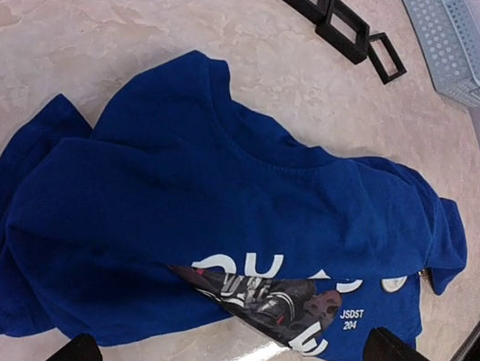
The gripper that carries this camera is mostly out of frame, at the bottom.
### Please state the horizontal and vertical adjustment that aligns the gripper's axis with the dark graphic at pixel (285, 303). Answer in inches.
right: 1.7 inches; down: 3.3 inches

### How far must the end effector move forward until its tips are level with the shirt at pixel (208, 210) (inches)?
3.9 inches

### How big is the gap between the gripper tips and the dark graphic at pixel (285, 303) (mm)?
141 millimetres

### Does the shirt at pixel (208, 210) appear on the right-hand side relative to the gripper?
no

